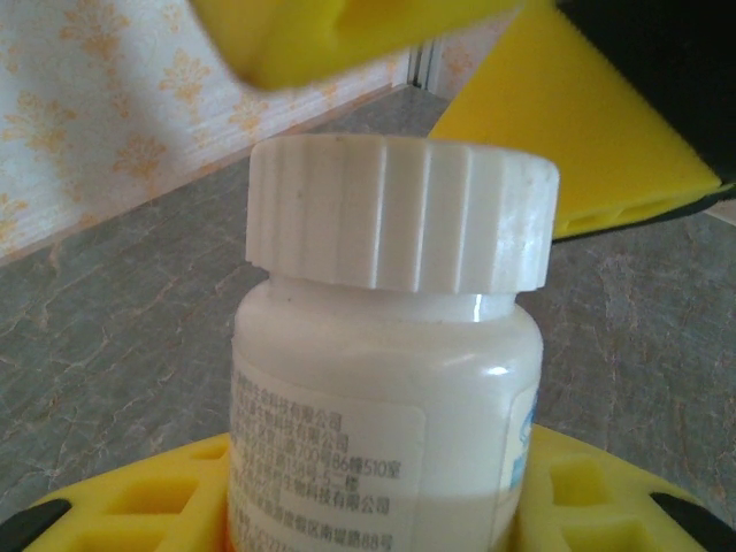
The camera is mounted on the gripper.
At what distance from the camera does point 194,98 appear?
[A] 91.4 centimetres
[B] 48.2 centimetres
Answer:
B
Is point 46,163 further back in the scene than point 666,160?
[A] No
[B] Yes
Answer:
B
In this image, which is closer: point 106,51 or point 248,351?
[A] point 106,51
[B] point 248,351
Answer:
B
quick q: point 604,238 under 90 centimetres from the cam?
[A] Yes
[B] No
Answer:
A
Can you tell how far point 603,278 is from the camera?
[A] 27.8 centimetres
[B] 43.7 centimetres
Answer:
B
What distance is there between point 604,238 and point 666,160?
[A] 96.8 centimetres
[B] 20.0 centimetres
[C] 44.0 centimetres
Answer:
C
